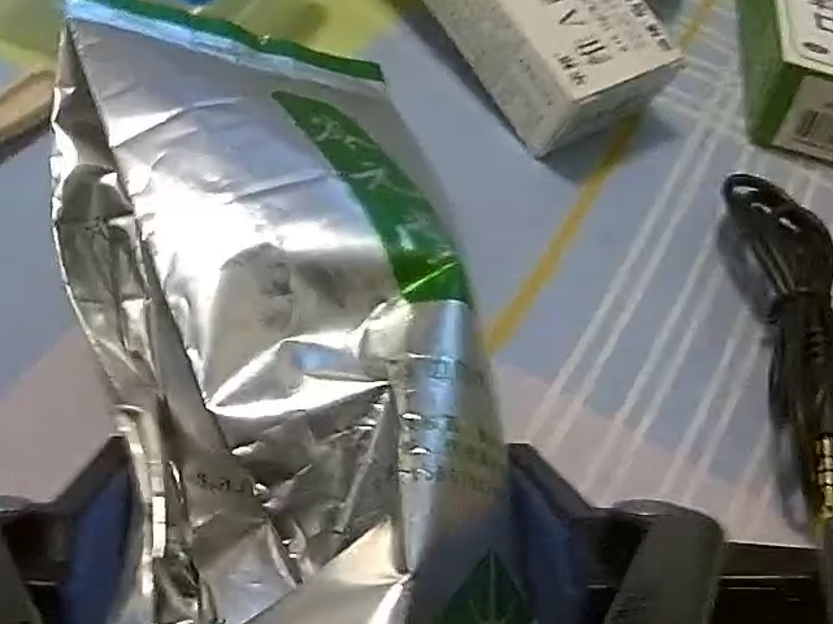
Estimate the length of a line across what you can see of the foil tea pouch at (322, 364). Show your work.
Real size: about 5.4 cm
Opposite edges: (105, 377), (482, 356)
Size in the image = sqrt((482 - 105)^2 + (377 - 356)^2) = 378 px
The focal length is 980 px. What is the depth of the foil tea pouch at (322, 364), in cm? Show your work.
Depth = focal length * real size / size in the image = 980 * 5.4 / 378 = 14.0 cm
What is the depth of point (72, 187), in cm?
15.1
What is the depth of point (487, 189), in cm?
22.3
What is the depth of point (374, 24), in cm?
26.0
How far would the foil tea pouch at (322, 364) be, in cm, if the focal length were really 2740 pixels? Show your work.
Depth = focal length * real size / size in the image = 2740 * 5.4 / 378 = 39.1 cm
